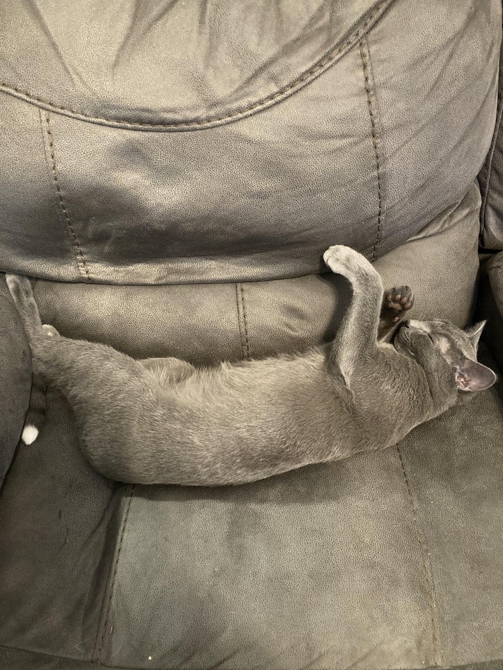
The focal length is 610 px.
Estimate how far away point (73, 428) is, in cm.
66.4
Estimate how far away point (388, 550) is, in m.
0.608
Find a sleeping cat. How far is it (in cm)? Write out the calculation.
Position in the image: (262, 393)
Edge pixels: (73, 410), (489, 370)
Apparent span = √((489 − 73)² + (410 − 370)²) = 418 px
True span ≈ 46.0 cm
Depth = focal length × true span / apparent span = 610 × 46.0 / 418 = 67.1 cm
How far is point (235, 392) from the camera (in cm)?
68.0
